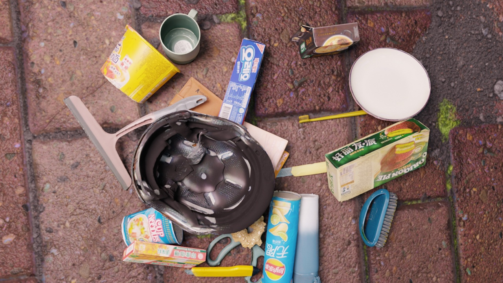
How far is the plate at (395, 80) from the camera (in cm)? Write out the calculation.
Edge pixels: (348, 84), (430, 84)
Actual span across the view ≈ 19.7 cm
Span in the image = 430 − 348 = 82 px
Focal length ≈ 360 px
Depth = focal length × actual span ÷ span in the image = 360 × 19.7 ÷ 82 = 86.5 cm
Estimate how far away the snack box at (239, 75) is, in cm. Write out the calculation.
Edge pixels: (255, 41), (230, 120)
Actual span across the view ≈ 18.5 cm
Span in the image = √((255 − 230)² + (120 − 41)²) = 83 px
Depth = focal length × actual span ÷ span in the image = 360 × 18.5 ÷ 83 = 80.2 cm
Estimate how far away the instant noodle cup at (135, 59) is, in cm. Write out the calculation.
Edge pixels: (126, 25), (179, 72)
Actual span across the view ≈ 14.9 cm
Span in the image = √((179 − 126)² + (72 − 25)²) = 71 px
Depth = focal length × actual span ÷ span in the image = 360 × 14.9 ÷ 71 = 75.5 cm
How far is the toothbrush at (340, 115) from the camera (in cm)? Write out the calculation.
Edge pixels: (299, 119), (364, 111)
Actual span across the view ≈ 16.1 cm
Span in the image = √((364 − 299)² + (119 − 111)²) = 65 px
Depth = focal length × actual span ÷ span in the image = 360 × 16.1 ÷ 65 = 89.2 cm
